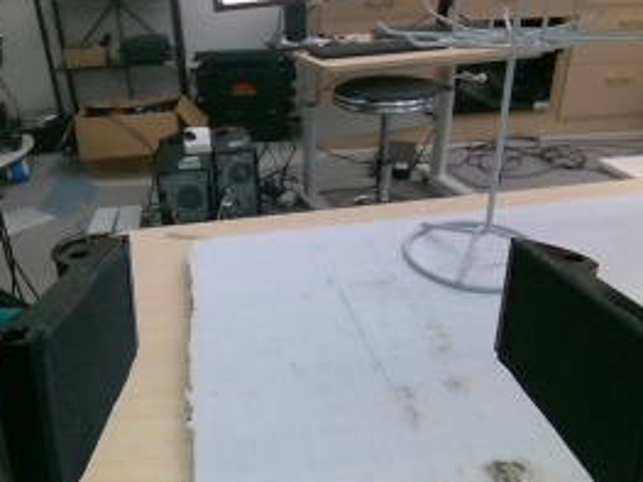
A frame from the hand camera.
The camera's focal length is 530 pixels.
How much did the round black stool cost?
Can't tell from the photo.
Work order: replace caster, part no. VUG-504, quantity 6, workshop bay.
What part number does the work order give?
VUG-504
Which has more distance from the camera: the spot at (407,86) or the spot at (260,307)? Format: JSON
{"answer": "spot at (407,86)"}
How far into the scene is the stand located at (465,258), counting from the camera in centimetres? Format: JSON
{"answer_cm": 51.7}
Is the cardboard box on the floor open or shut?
The cardboard box is open.
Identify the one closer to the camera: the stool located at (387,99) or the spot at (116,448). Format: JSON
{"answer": "spot at (116,448)"}
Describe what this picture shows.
Two black gripper fingers reach over a wooden table with a white board and a grey wire stand on it, in a cluttered room with a desk, a stool, boxes and cables behind.
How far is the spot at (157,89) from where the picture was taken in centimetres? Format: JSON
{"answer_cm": 311.0}
